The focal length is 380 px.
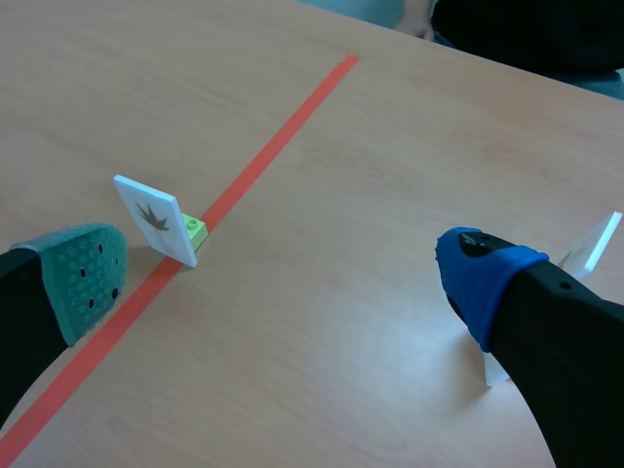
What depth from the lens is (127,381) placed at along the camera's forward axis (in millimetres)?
316

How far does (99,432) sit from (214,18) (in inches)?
22.63

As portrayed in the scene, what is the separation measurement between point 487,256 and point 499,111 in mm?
496

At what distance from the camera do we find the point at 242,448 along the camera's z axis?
297mm

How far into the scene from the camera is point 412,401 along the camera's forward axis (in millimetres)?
325

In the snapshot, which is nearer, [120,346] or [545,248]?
[120,346]

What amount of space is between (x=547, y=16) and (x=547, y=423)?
78.6 centimetres

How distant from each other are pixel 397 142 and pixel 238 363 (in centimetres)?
31.7

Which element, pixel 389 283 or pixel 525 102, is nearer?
pixel 389 283

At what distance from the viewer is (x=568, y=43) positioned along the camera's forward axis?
2.172 ft

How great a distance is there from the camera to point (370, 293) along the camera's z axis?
372 mm

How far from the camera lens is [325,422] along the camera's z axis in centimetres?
31.2

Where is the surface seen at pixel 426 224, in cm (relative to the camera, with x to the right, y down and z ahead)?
(11.8, -0.8, 41.8)

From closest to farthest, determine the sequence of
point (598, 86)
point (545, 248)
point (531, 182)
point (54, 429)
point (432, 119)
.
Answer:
point (54, 429) < point (545, 248) < point (531, 182) < point (432, 119) < point (598, 86)

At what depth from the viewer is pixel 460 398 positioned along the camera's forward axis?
32.8cm

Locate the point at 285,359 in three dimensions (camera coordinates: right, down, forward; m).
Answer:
(-0.029, 0.112, 0.335)

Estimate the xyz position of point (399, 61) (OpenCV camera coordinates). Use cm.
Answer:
(11.9, -25.1, 56.0)

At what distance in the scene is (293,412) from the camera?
0.314 meters

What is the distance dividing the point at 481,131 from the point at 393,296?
0.270m

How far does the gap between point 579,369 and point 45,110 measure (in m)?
0.591

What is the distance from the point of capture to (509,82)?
1.796 feet

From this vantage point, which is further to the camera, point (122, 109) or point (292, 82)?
point (292, 82)

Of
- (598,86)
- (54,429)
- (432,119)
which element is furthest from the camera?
(598,86)
